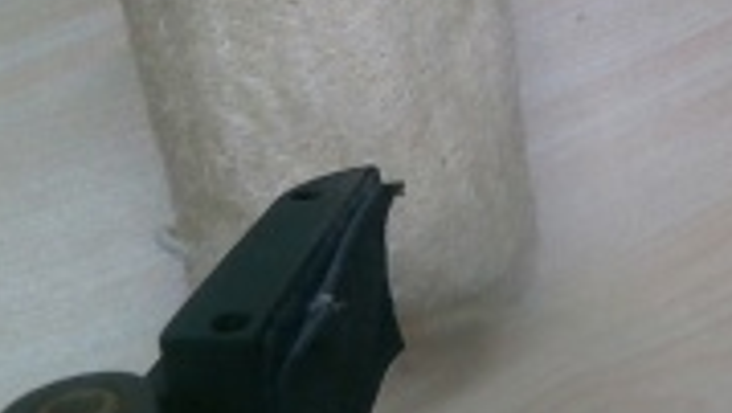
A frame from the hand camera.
Query: Pixel <116, 51> is it farther from camera than the loofah roll at <325, 38>?
A. No B. Yes
Result: B
Query: closer one? pixel <141, 235> / pixel <288, 83>
A. pixel <288, 83> B. pixel <141, 235>
Result: A
Query: how far pixel <87, 198> from the loofah roll at <325, 38>
A. 3.0 inches B. 1.5 inches
Result: A
Query: Tell me the distance from the viewpoint to pixel <83, 316>.
A. 4.7 inches B. 7.2 inches C. 10.9 inches
Result: B
Query: Pixel <427, 361> is how far from the camera?
A. 4.9 inches B. 7.2 inches
Result: B
Query: Please report the distance between the lens and pixel <104, 329>.
A. 7.2 inches B. 4.3 inches
Result: A
